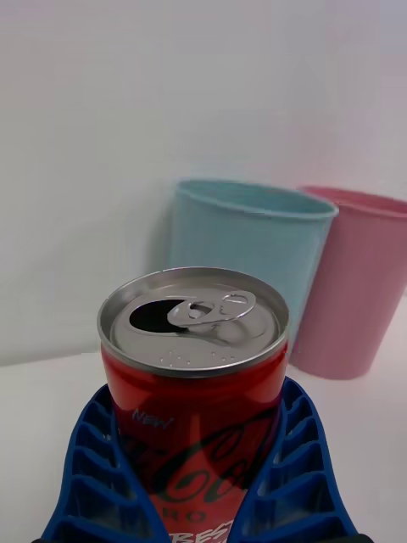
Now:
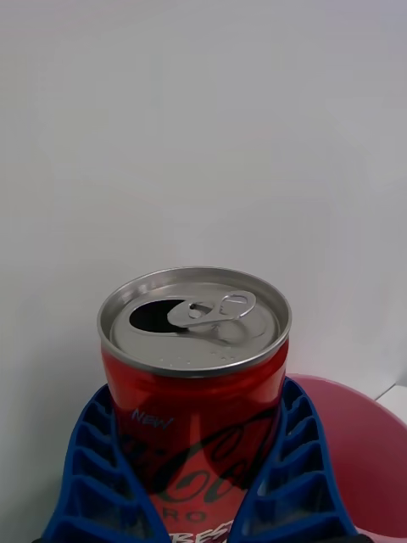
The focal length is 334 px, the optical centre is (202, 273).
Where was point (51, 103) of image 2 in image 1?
out of view
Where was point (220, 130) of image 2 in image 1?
out of view
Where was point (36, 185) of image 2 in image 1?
out of view
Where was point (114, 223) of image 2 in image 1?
[218, 21]
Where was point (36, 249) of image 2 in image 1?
[184, 26]
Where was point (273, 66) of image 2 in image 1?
out of view
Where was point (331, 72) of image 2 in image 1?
out of view
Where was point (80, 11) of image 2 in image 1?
out of view
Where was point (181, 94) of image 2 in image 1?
out of view
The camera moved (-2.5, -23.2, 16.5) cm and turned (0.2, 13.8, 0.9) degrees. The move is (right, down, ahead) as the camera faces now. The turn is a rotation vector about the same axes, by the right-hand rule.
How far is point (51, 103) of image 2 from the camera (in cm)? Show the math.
In image 1: out of view, so can't triangulate
Depth: about 13.3 cm
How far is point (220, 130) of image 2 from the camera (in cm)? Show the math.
In image 1: out of view, so can't triangulate
Depth: about 18.8 cm
